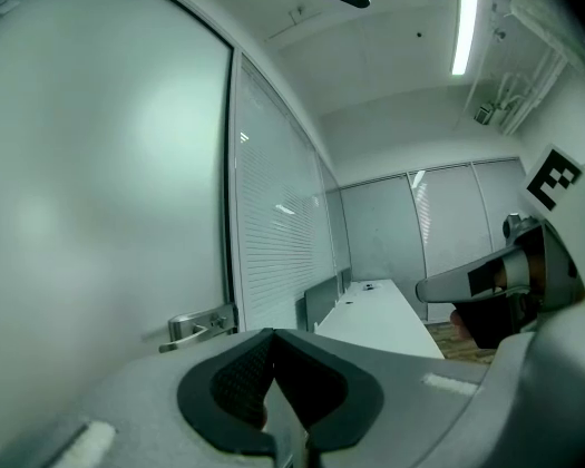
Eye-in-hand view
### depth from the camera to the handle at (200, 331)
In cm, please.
28.5cm

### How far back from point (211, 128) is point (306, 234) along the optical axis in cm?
59.3cm

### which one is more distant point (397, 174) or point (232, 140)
Point (397, 174)

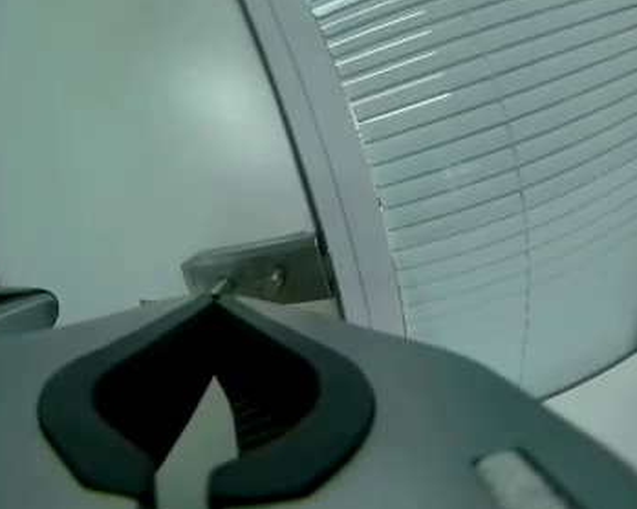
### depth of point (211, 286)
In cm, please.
32.3cm

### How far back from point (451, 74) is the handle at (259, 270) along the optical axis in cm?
7.3cm

